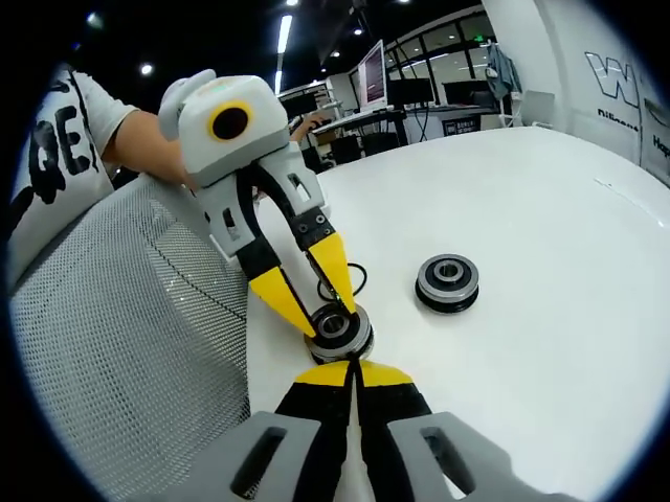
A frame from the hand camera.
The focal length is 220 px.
Operator: How much more distant from the viewpoint is the spot at (508, 213) than the spot at (418, 304)? Use mm. Just the number.
Robot: 45
Operator: Quick one: depth of the spot at (431, 294)? Use mm. Just the number.
Robot: 129
Operator: Given the spot at (477, 244) and the spot at (535, 279), return the one closer to the camera.
Robot: spot at (535, 279)
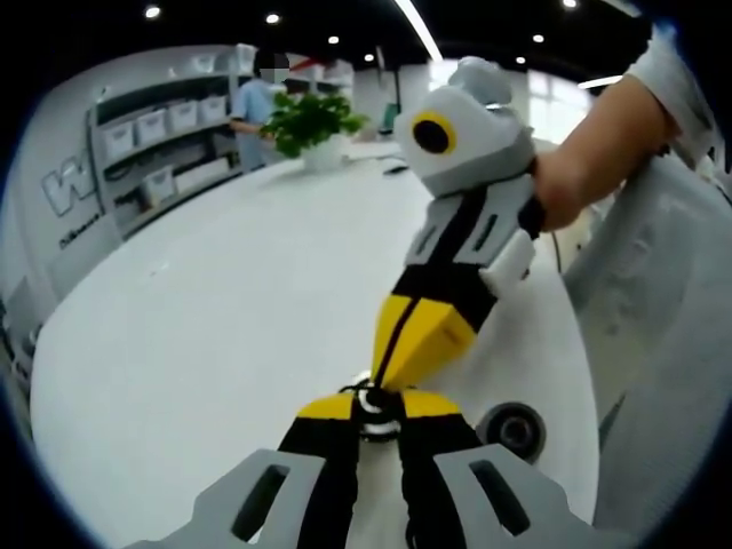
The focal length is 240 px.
Operator: How much more distant from the viewpoint is the spot at (201, 231) than the spot at (188, 262)? Use mm. Just the number.
Robot: 111
Operator: Quick one: depth of the spot at (312, 265)? Use mm. Just the number.
Robot: 270
Operator: Given the spot at (224, 157) and the spot at (262, 378), return the one closer to the camera.
Robot: spot at (262, 378)
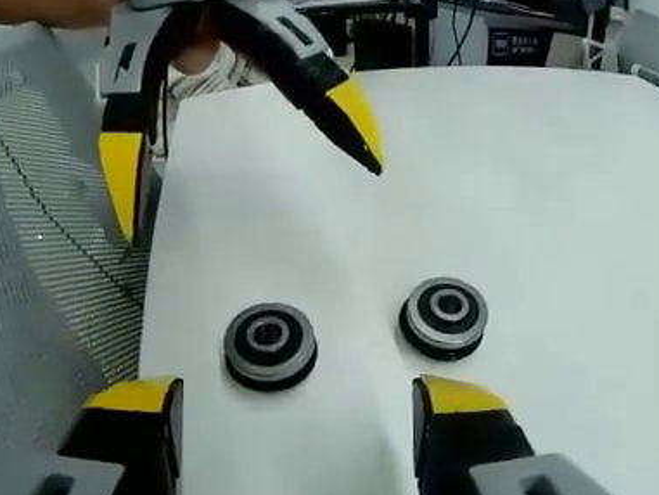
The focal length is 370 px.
Operator: How much more distant from the viewpoint is the spot at (272, 130) than the spot at (391, 303)? Use mm. Just the number.
Robot: 170
Operator: Quick one: depth of the spot at (571, 54)? Use mm. Just the number.
Robot: 1700
Operator: Given the spot at (241, 440) and the spot at (476, 293), return the one closer to the camera.
Robot: spot at (241, 440)
